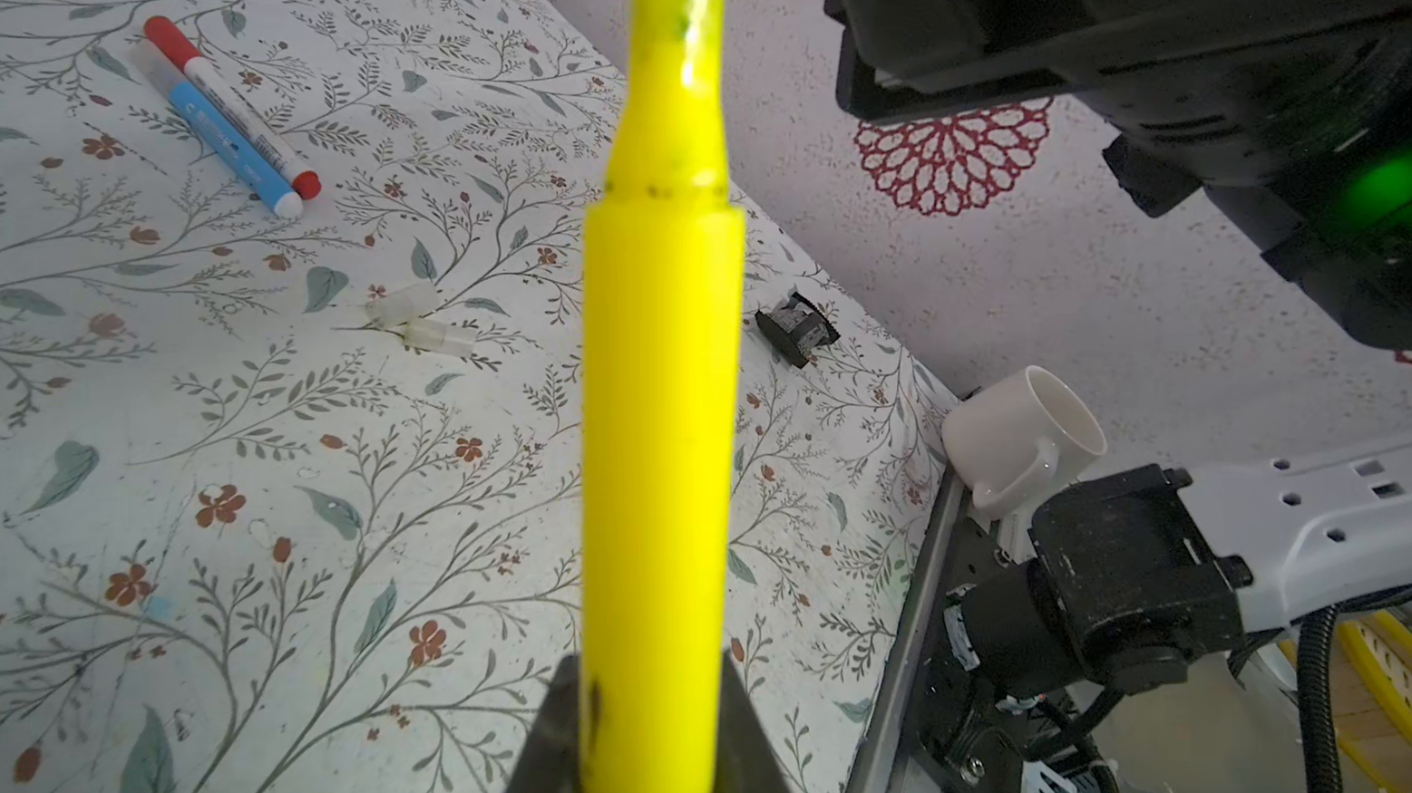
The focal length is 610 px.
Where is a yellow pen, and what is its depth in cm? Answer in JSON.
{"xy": [661, 224], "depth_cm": 5.3}
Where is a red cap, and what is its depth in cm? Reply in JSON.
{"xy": [166, 35], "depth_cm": 36.3}
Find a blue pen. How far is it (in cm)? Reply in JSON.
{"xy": [226, 141], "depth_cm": 33.9}
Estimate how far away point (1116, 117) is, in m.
0.129
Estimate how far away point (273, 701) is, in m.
0.214
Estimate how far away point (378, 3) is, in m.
0.528
